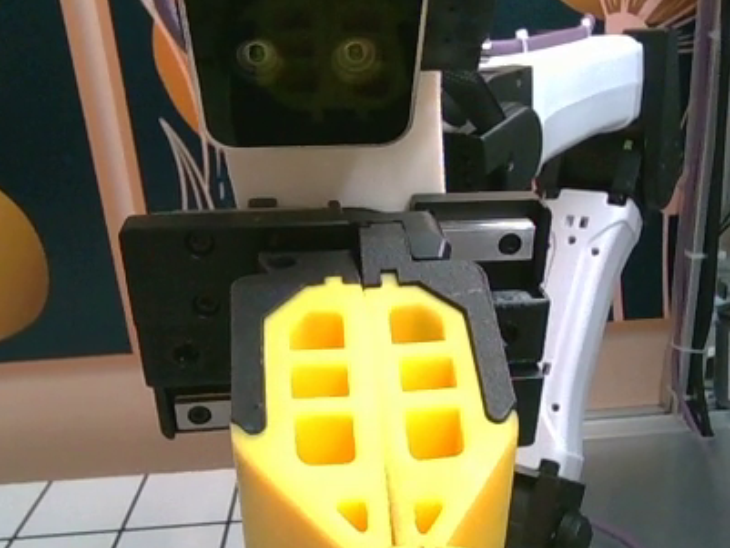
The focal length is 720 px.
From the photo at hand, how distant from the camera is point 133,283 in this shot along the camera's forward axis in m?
0.163

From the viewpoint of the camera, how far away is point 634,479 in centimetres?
68.2

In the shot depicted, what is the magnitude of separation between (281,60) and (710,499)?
65.8 centimetres

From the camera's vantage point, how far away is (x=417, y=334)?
143mm

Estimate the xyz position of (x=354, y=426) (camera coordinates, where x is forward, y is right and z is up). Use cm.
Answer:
(12.3, -0.2, -2.6)

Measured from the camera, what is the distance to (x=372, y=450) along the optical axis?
0.118 m

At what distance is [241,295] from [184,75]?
0.617 meters

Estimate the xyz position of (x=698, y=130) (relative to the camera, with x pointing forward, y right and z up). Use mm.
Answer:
(703, 331, 143)

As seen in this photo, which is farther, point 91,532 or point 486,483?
point 91,532

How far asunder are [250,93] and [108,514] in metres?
0.656

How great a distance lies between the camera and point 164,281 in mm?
164

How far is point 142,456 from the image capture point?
82.4cm

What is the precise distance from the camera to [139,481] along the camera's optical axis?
2.461 ft

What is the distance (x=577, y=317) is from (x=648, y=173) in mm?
107

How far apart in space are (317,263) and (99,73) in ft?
2.077

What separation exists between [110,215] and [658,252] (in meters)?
0.575

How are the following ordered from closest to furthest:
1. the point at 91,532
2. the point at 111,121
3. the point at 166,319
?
the point at 166,319, the point at 91,532, the point at 111,121

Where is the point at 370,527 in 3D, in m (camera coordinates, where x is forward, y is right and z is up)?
(0.109, 0.001, -0.039)

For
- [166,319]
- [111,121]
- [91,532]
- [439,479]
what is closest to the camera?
[439,479]

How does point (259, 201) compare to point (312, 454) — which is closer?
point (312, 454)

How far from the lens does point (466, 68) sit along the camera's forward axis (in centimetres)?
15.2

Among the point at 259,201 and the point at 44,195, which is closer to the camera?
the point at 259,201

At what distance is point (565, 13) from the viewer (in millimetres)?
689
